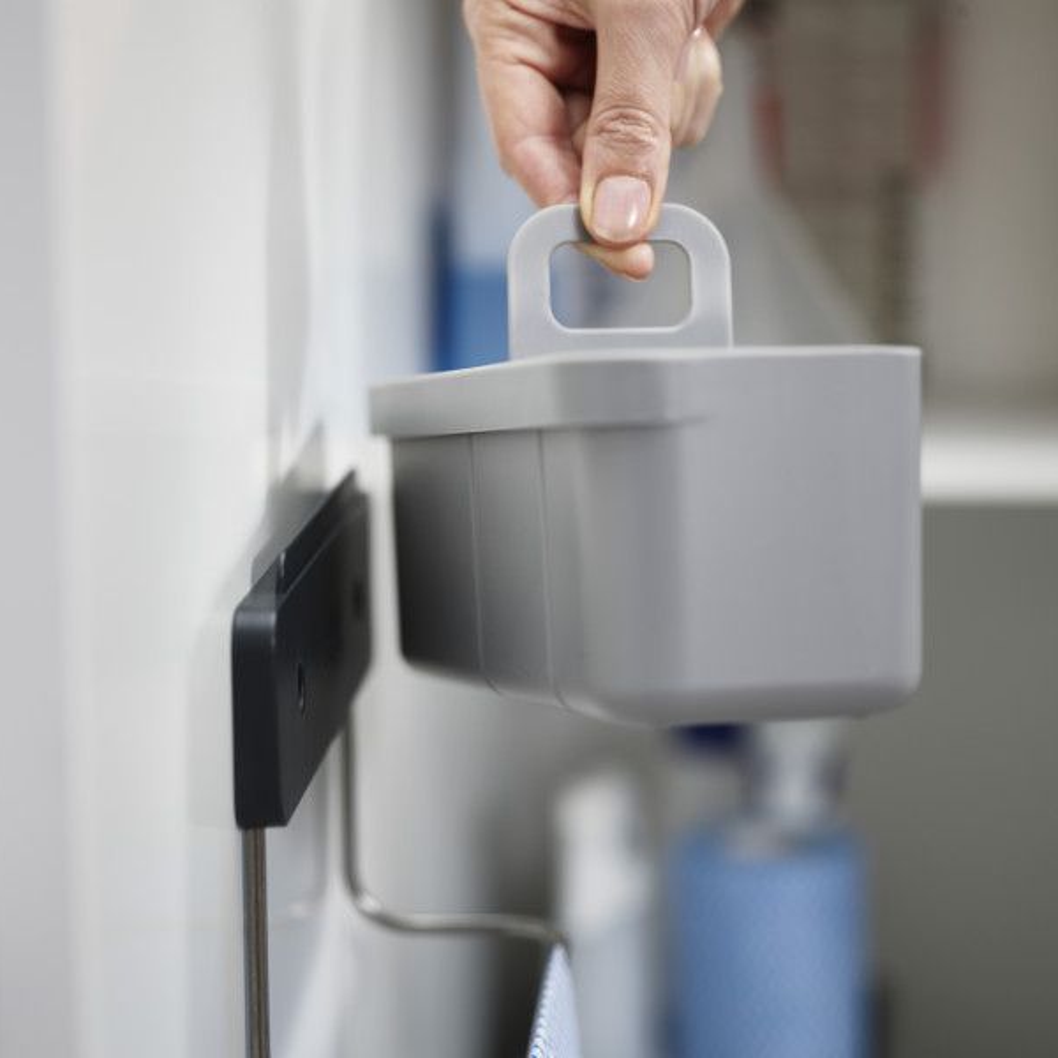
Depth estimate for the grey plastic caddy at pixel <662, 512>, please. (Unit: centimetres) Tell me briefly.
Estimated at 64 cm.
